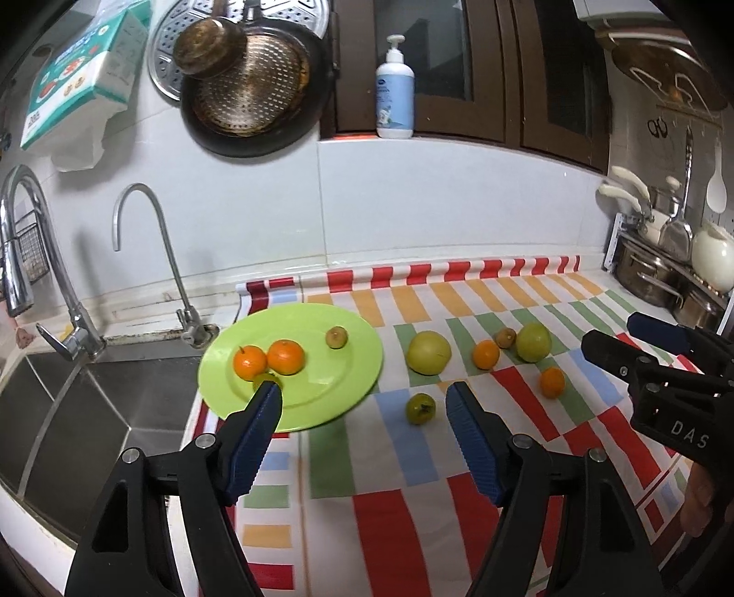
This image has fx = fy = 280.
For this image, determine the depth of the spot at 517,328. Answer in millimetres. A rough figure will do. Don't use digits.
Three hundred seventy-two millimetres.
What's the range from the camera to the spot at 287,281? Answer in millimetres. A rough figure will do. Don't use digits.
Four hundred forty-two millimetres.
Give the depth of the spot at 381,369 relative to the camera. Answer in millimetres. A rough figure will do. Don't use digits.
Three hundred eighteen millimetres.
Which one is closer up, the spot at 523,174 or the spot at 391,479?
The spot at 391,479.
